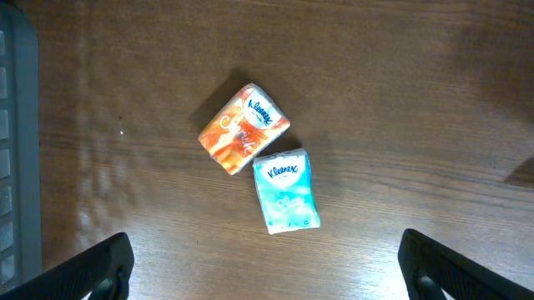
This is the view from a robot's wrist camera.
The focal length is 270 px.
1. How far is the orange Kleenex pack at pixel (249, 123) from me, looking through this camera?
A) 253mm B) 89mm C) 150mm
A)
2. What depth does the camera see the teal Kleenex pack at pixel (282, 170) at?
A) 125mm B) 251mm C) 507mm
B)
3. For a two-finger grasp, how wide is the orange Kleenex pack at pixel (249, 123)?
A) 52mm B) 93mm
A)
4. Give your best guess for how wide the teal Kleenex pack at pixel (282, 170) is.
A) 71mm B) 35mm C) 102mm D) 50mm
D)
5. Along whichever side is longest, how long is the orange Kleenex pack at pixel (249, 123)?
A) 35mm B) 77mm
B)
